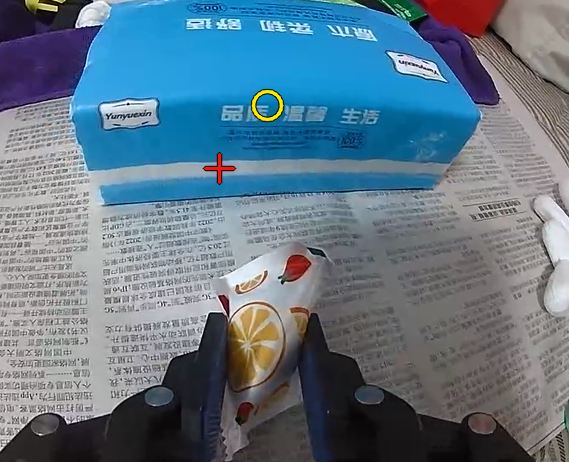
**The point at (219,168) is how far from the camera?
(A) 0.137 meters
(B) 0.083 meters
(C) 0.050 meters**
(A) 0.137 meters

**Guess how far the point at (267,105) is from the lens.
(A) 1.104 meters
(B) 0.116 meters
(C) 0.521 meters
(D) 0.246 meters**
(B) 0.116 meters

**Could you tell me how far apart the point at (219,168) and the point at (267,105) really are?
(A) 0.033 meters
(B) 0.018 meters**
(A) 0.033 meters

